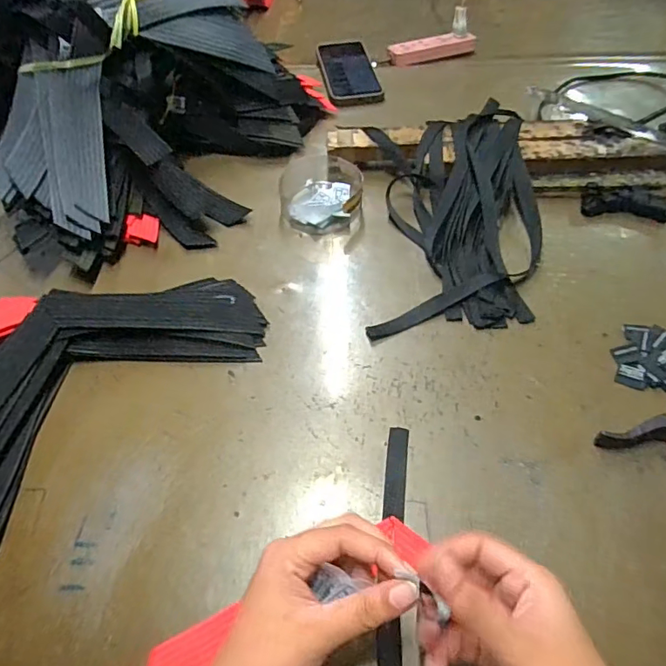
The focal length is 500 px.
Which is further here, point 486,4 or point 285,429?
point 486,4

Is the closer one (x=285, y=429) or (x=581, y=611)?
(x=581, y=611)

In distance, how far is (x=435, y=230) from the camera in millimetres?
545

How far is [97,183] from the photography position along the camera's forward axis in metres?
0.53

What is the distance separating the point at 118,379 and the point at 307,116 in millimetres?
441

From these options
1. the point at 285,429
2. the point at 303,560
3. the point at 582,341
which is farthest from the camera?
the point at 582,341

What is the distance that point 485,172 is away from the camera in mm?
567

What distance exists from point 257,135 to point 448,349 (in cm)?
38.9

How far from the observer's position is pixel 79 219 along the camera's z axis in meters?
0.52

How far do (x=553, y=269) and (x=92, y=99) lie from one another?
0.52 metres

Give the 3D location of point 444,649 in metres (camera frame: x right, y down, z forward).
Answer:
(0.060, 0.171, 0.268)

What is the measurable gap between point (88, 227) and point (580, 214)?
0.55m

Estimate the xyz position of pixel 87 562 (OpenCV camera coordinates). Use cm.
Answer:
(-18.7, 17.5, 38.2)

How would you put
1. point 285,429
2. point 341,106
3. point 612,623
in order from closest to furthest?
1. point 612,623
2. point 285,429
3. point 341,106

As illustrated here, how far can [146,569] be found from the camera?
37.6 centimetres

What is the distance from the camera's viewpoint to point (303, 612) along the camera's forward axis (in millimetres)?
258

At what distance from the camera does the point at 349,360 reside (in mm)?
475

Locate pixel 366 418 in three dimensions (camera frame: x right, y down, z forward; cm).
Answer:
(3.0, 7.6, 44.0)

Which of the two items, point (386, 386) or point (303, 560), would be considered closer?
point (303, 560)

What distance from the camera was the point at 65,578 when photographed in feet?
1.24

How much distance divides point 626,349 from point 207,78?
1.815 ft

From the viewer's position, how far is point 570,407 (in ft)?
1.45

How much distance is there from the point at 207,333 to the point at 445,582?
32.4 cm
